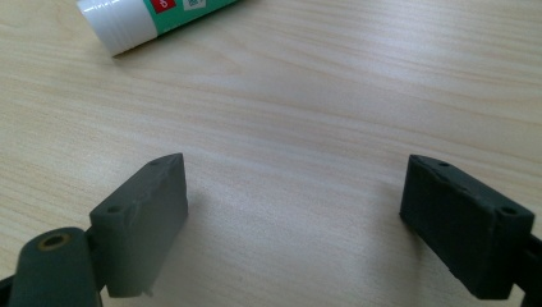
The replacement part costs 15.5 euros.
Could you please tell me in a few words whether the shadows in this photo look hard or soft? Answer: Soft, diffuse shadows
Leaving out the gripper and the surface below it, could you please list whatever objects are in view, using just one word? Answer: Tube
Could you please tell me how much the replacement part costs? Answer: The replacement part costs 15.5 euros.
hey which is further back, the surface at 206,161 or the surface at 209,289 Answer: The surface at 206,161
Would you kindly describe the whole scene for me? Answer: Two dark gripper jaws reach in from the lower left and right over a pale, wood-grained surface, with nothing held between them. At the top left, partly cut off by the edge of the photo, lies a cylindrical item with a white end and a green body bearing a red patch.
